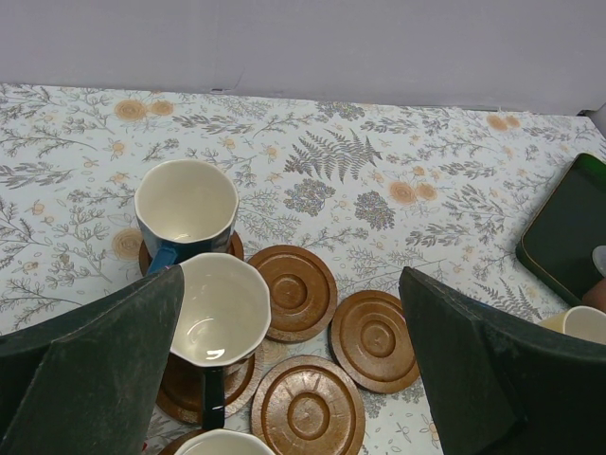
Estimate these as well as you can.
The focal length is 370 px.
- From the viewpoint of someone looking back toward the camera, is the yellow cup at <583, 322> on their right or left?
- Left.
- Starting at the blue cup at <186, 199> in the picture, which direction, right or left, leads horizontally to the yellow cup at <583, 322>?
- Right.
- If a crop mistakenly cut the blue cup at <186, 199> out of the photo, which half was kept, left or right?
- Right.
